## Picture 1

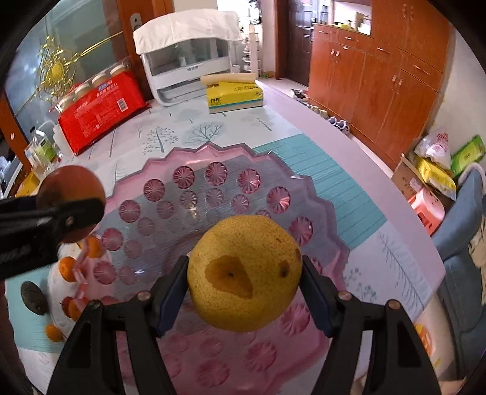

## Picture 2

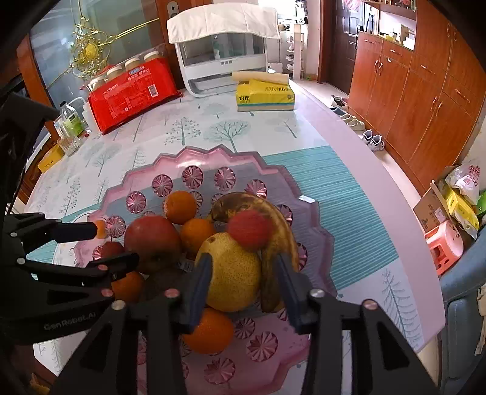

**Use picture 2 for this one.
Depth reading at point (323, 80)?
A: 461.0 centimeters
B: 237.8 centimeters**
B

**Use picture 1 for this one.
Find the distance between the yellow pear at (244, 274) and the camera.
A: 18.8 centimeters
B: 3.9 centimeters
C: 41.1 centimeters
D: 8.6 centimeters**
D

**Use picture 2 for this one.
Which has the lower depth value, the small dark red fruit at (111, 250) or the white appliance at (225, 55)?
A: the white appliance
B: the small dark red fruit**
B

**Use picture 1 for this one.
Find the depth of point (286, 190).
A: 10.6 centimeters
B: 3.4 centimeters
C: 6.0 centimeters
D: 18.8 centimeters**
D

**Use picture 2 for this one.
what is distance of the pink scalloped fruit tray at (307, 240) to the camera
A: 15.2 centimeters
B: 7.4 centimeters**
A

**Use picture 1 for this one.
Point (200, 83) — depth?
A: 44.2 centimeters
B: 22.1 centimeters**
A

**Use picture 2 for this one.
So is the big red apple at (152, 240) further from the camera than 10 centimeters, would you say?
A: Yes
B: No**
A

